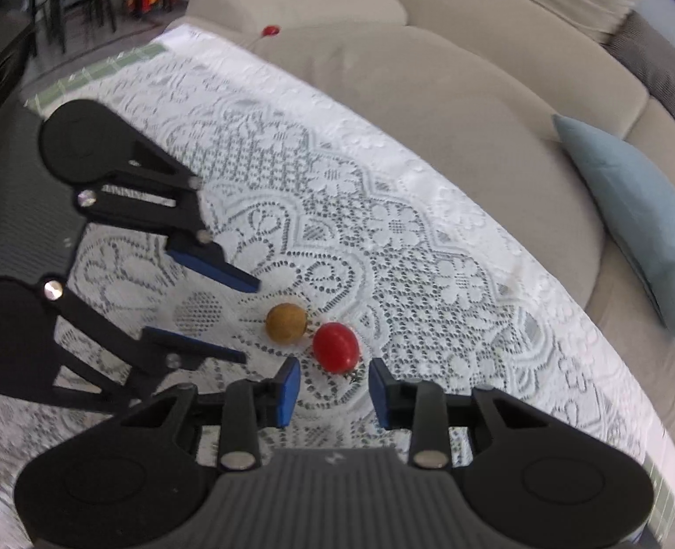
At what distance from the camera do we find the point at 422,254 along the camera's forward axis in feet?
0.907

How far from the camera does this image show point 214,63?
393mm

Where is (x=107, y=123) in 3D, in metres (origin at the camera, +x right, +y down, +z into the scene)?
(-0.104, -0.070, 0.111)

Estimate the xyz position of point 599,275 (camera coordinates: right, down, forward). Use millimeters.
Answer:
(390, -3, 376)

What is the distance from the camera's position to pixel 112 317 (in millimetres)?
189

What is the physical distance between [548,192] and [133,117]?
552 millimetres

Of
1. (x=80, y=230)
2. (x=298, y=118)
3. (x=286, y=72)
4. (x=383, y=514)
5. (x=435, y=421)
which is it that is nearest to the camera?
(x=383, y=514)

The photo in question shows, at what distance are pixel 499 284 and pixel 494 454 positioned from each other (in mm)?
257

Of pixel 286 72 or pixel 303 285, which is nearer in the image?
pixel 303 285

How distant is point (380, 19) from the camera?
0.725m

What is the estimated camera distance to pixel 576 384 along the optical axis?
0.241 metres

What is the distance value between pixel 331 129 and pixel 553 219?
1.013 feet

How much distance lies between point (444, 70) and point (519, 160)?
9.99 inches

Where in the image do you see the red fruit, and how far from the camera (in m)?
(335,346), 0.193 m

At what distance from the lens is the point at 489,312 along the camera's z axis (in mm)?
260

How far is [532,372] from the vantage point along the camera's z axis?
9.40 inches

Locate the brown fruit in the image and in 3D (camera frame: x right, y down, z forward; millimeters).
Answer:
(286, 322), at (-30, 29, 194)

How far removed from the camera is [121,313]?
193 millimetres

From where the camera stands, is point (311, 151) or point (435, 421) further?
point (311, 151)
